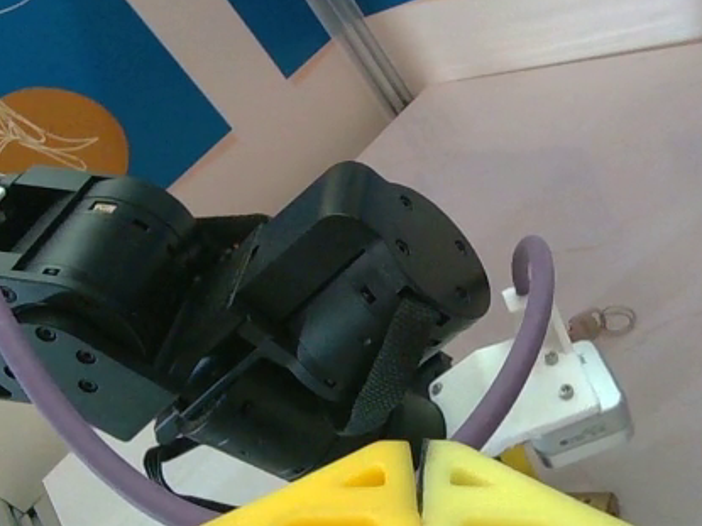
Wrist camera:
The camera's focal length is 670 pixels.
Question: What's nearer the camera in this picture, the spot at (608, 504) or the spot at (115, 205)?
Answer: The spot at (115, 205)

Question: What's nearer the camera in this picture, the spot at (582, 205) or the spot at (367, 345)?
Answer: The spot at (367, 345)

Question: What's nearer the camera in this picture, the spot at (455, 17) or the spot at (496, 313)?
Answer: The spot at (496, 313)

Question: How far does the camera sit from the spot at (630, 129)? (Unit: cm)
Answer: ~57.2 cm

